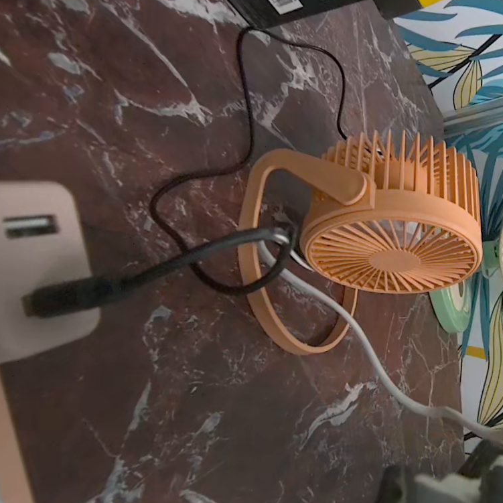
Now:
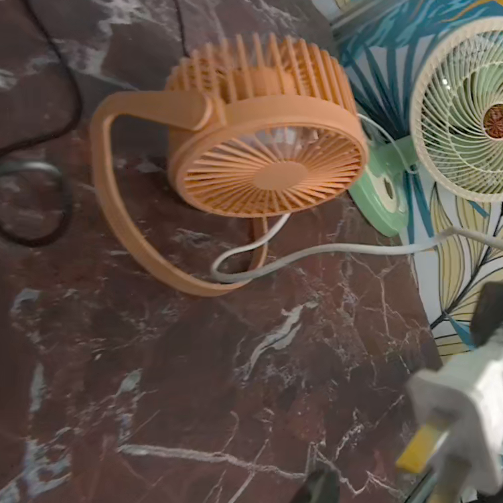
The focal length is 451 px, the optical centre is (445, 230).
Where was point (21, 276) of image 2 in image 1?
[162, 293]
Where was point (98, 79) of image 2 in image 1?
[268, 131]
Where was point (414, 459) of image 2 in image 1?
moved
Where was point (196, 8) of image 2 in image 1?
[351, 86]
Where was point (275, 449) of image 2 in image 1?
out of view
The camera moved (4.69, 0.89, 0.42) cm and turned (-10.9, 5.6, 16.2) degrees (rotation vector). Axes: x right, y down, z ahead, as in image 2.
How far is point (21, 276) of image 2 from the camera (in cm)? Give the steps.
Same point in image 1: (162, 293)
Lens distortion: small
With the camera's turn undone = (162, 293) rotated by (10.9, -5.6, -16.2) degrees = (124, 295)
Disparity in x = 124 - 21 = 103 px
Pixels from centre = 124 - 445 = -321 px
Depth = (focal length · move right - pixels from centre · move ahead) / disparity = (451 · 4.69 - (-321) · 0.42) / 103 = (2115.19 - (-134.82)) / 103 = 2250.01 / 103 = 21.8 cm
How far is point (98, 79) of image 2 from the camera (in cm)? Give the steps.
Same point in image 1: (268, 131)
Lens distortion: small, but non-square pixels can throw off triangulation
Depth by eye ≈ 30.4 cm
